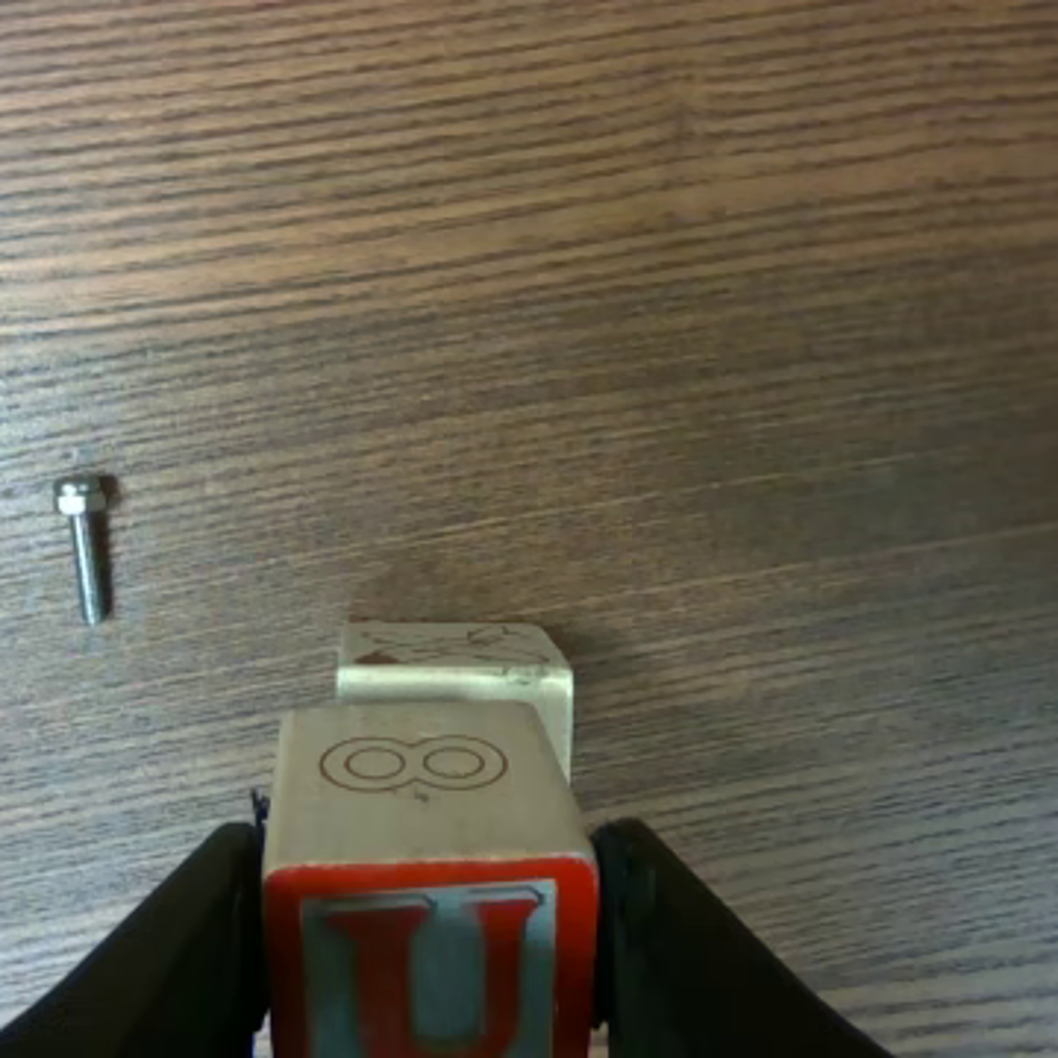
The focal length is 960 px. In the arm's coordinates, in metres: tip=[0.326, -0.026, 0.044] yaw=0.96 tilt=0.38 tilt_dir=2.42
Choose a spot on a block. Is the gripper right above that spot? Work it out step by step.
Block: at (427, 865)
Spot straight below the gripper: (435, 869)
Offset right in the picture: about -0.001 m
Offset up in the picture: about 0.007 m
Picture right, in the arm's axes = (cos(yaw), sin(yaw)) = (cos(0.96), sin(0.96)) = (0.574, 0.819)
Picture up, in the arm's axes = (-sin(yaw), cos(yaw)) = (-0.819, 0.574)
Move = offset right * picture right + offset up * picture up = -0.001 * (0.574, 0.819) + 0.007 * (-0.819, 0.574) = (-0.006, 0.003) m
New position = tip + move = (0.326, -0.026) + (-0.006, 0.003) = (0.320, -0.023) m
Length of the move = sqrt((-0.006)^2 + 0.003^2) = 0.007 m
Lined up (within 0.02 m)? 0.007 < 0.02, so yes
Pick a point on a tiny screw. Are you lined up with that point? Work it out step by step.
Tiny screw: at (80, 489)
Spot straight below the gripper: (435, 869)
Offset right in the picture: about -0.051 m
Offset up in the picture: about 0.036 m
Picture right, in the arm's axes = (cos(yaw), sin(yaw)) = (cos(0.96), sin(0.96)) = (0.574, 0.819)
Picture up, in the arm's axes = (-sin(yaw), cos(yaw)) = (-0.819, 0.574)
Move = offset right * picture right + offset up * picture up = -0.051 * (0.574, 0.819) + 0.036 * (-0.819, 0.574) = (-0.059, -0.021) m
New position = tip + move = (0.326, -0.026) + (-0.059, -0.021) = (0.267, -0.047) m
Length of the move = sqrt((-0.059)^2 + (-0.021)^2) = 0.063 m
Lined up (within 0.02 m)? 0.063 >= 0.02, so no
